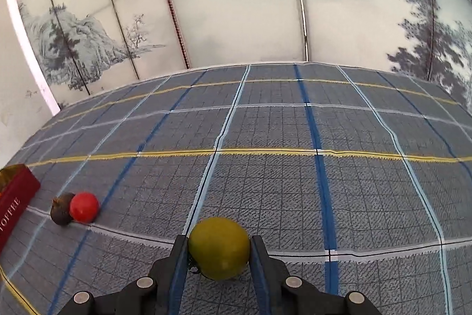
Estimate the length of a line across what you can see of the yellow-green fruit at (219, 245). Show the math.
True size ≈ 3.6 cm
Edge pixels: (219, 216), (219, 280)
Size in pixels = 280 - 216 = 64 px
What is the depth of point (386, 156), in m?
0.17
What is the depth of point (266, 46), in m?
0.68
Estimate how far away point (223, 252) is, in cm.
10.9
